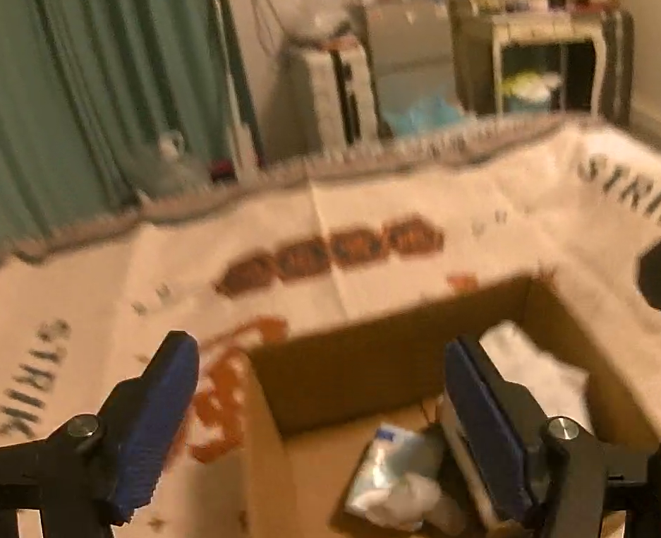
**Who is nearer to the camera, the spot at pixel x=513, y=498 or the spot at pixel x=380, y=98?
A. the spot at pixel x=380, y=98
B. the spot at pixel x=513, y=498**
B

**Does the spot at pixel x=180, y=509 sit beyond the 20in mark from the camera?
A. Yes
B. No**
B

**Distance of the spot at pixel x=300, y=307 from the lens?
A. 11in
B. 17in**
B

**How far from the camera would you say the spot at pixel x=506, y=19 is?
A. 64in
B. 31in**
A

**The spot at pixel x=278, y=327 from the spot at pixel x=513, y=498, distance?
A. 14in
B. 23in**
A

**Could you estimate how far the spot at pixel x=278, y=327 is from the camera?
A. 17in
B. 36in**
A

